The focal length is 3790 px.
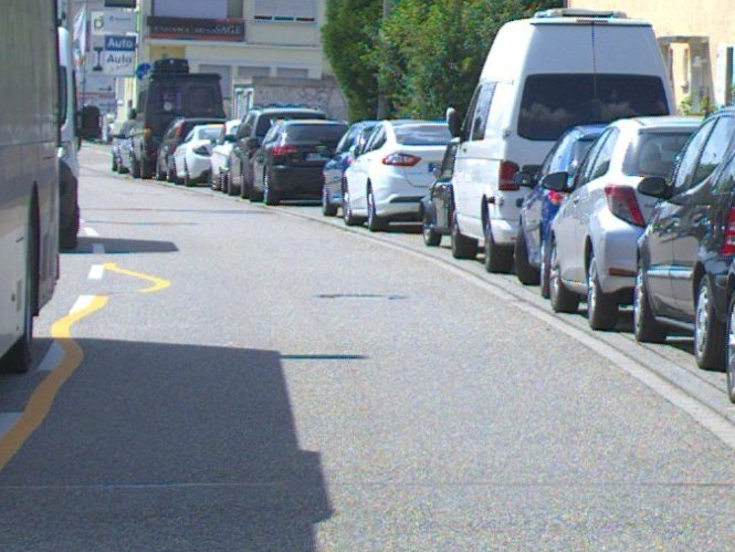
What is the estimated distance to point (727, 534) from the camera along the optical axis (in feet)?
46.0

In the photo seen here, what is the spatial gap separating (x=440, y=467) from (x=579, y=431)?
198 cm

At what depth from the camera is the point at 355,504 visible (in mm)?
14993

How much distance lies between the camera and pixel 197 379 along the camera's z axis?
21.8 metres

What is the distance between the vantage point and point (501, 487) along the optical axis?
15645mm

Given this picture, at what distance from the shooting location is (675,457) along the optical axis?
17042 millimetres

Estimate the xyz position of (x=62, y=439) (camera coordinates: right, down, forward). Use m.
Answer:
(-1.41, 0.76, 17.72)

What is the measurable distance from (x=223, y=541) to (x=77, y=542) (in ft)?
1.72

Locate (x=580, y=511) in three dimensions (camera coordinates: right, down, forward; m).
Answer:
(0.83, 0.91, 14.72)

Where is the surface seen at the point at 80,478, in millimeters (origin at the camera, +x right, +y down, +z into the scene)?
(-1216, 848, 16132)

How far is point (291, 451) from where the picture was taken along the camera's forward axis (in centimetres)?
1731

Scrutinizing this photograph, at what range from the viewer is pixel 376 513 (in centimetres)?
1466

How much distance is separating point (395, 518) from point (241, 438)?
3.51m

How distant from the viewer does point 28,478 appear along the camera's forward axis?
52.8 ft

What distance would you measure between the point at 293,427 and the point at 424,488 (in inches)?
119

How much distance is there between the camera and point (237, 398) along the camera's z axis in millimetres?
20038

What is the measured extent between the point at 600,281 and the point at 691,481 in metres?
12.3

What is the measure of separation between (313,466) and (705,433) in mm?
2604
